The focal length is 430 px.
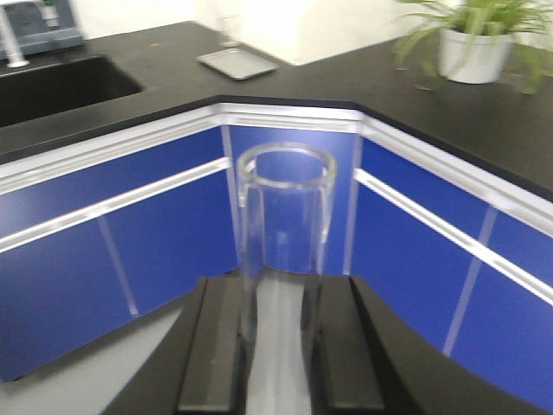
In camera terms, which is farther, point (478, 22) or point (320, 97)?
point (320, 97)

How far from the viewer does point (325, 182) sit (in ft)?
0.315

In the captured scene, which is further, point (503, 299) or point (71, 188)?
point (71, 188)

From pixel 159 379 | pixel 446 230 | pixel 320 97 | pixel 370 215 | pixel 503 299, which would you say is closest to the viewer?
pixel 159 379

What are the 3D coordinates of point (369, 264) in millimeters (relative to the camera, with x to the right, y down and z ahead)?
(290, 221, 1322)

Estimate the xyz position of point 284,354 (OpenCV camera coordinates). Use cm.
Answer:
(0.2, 3.7, 9.8)

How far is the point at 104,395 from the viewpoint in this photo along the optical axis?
1283mm

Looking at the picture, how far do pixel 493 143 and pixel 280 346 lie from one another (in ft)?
2.944

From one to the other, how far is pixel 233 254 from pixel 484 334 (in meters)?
0.791

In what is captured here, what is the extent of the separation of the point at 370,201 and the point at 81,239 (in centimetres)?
77.6

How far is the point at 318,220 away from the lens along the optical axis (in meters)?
0.098

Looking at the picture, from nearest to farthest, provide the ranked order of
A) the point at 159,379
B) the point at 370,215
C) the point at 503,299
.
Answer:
the point at 159,379
the point at 503,299
the point at 370,215

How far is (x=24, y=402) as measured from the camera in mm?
1267

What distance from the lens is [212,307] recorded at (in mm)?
103

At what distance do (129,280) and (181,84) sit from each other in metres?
0.585

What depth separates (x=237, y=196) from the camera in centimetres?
130.4

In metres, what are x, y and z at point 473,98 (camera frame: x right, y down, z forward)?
(0.481, -0.232, 1.045)

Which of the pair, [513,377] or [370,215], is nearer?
[513,377]

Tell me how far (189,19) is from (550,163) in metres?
1.412

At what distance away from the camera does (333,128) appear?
113.9cm

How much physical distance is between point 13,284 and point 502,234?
1123 mm

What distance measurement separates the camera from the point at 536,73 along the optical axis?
1.072 meters

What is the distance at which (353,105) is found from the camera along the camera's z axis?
41.96 inches
